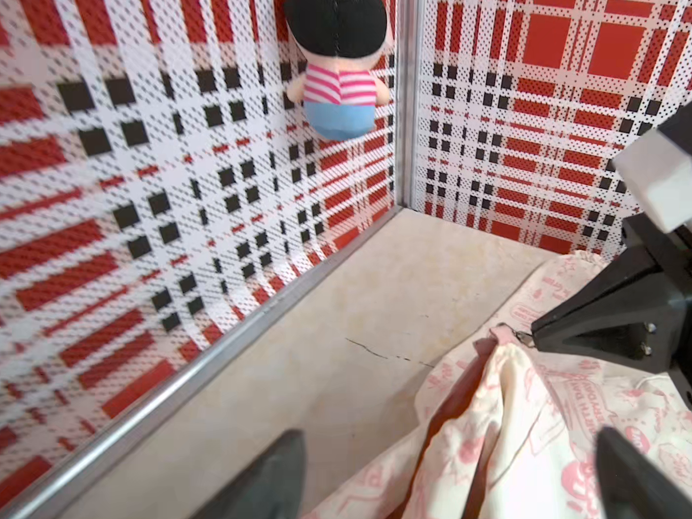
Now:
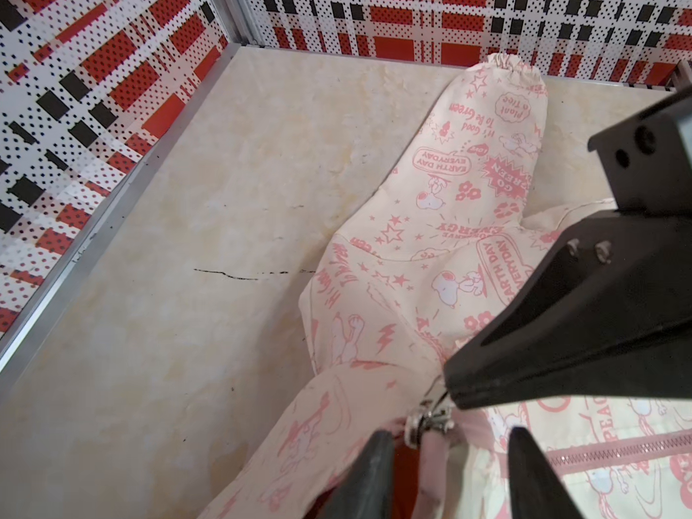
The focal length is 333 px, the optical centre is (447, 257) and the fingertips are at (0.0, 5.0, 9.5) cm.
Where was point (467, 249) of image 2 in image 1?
[555, 385]
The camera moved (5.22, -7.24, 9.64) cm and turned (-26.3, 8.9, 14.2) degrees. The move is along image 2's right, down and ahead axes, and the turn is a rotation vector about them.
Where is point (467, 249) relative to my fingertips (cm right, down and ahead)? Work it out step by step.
In image 1: (555, 385)
Lens distortion: small, but non-square pixels can throw off triangulation
Estimated depth ≈ 33.8 cm
Right of the camera = (x - centre x) * depth / focal length = (467 - 447) * 33.8 / 333 = 2.0 cm
Down from the camera = (y - centre y) * depth / focal length = (249 - 257) * 33.8 / 333 = -0.8 cm
Offset = (right, down, depth) - fingertips = (2.0, -0.8, 33.8) - (0.0, 5.0, 9.5) = (2.0, -5.8, 24.3) cm
Is that point where the fingertips would close? no
